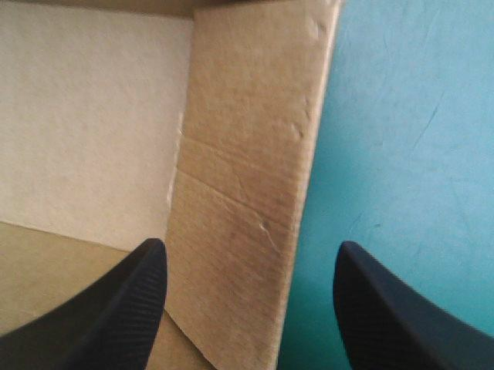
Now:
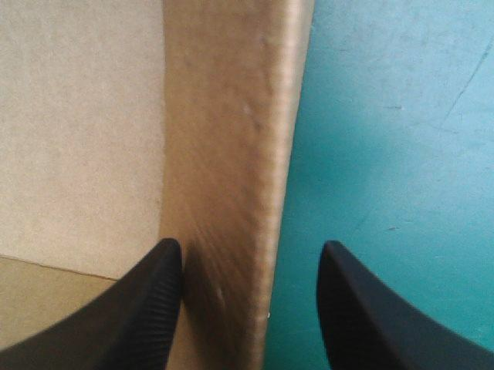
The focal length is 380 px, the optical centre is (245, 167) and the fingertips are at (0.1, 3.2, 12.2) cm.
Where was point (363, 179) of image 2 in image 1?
[357, 190]
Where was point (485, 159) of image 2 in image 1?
[438, 178]
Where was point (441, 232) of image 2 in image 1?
[412, 228]
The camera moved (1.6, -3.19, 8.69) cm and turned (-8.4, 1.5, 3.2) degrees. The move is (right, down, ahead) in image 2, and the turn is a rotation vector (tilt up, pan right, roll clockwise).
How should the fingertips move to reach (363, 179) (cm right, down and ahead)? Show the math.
In image 1: (357, 190)
Lens distortion: small
Corrected for the turn = (357, 190) rotated by (8.4, -1.5, -3.2) degrees = (346, 128)
Parallax in y = 128 - 179 = -51 px
Pixels from centre = 128 - 167 = -39 px
Depth = (focal length · move down - pixels from centre · move ahead) / parallax = (380 · (-3.19) - (-39) · 8.69) / (-51) = (-1212.2 - (-338.91)) / (-51) = -873.29 / (-51) = 17.1 cm
Right of the camera = (x - centre x) · depth / focal length = (363 - 245) · 17.1 / 380 = 5.3 cm
Down from the camera = (y - centre y) · depth / focal length = (179 - 167) · 17.1 / 380 = 0.5 cm
Offset = (right, down, depth) - fingertips = (5.3, 0.5, 17.1) - (0.1, 3.2, 12.2) = (5.2, -2.7, 4.9) cm
Would closing now pinch that exact spot? no
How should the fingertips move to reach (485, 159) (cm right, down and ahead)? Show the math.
In image 1: (438, 178)
Lens distortion: small
Corrected for the turn = (438, 178) rotated by (8.4, -1.5, -3.2) degrees = (426, 112)
Parallax in x = 426 - 485 = -59 px
Pixels from centre = 426 - 245 = 181 px
Depth = (focal length · move right - pixels from centre · move ahead) / parallax = (380 · 1.6 - 181 · 8.69) / (-59) = (608 - 1572.89) / (-59) = -964.89 / (-59) = 16.4 cm
Right of the camera ≈ 10.2 cm
Down from the camera ≈ -0.3 cm
Offset = (right, down, depth) - fingertips = (10.2, -0.3, 16.4) - (0.1, 3.2, 12.2) = (10.1, -3.5, 4.2) cm
Would closing now pinch that exact spot? no
